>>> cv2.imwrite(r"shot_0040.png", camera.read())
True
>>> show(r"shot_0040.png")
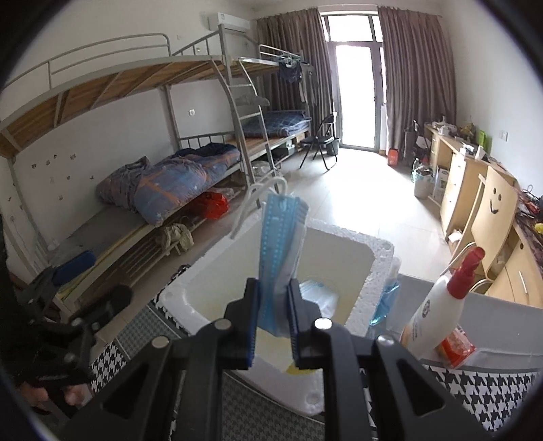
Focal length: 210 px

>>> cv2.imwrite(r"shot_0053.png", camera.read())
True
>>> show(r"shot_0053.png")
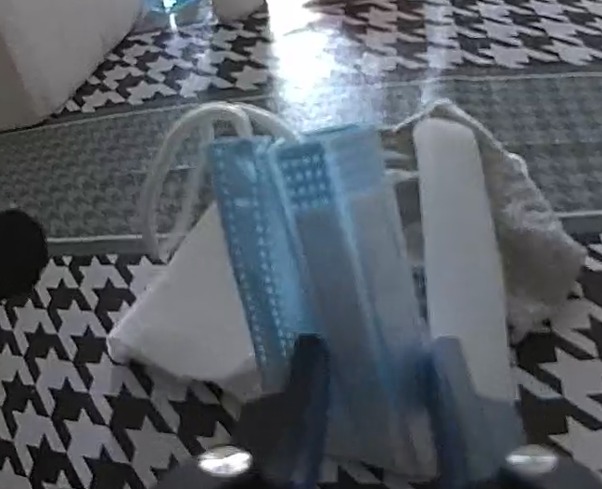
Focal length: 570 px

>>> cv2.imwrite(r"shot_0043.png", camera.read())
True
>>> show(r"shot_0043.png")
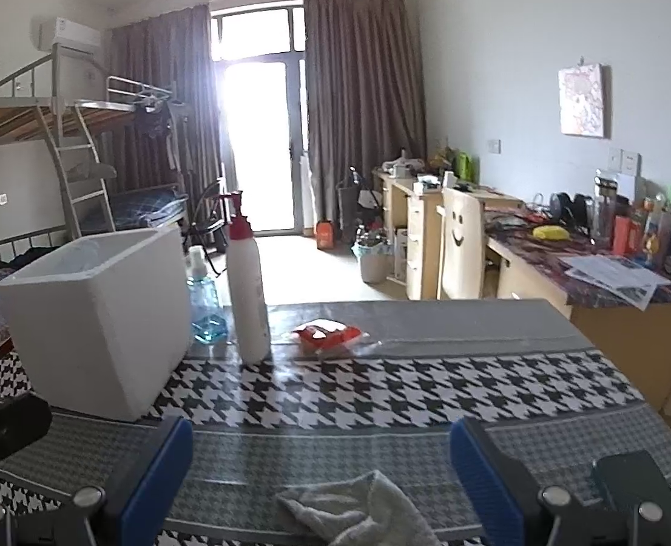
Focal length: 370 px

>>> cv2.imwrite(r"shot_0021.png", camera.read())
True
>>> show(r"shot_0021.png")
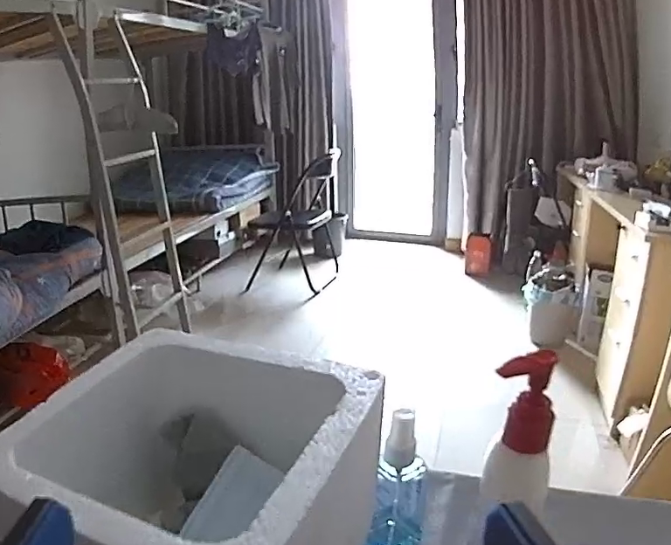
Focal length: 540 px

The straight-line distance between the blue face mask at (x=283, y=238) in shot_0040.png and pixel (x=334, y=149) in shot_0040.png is 10.5 ft.
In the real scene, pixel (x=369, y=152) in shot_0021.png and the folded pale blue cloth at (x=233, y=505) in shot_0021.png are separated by 12.1 ft, point to point.
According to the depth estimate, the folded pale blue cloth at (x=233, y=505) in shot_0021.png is 0.9 ft from the camera.
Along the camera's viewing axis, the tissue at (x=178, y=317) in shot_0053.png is 0.6 ft out.
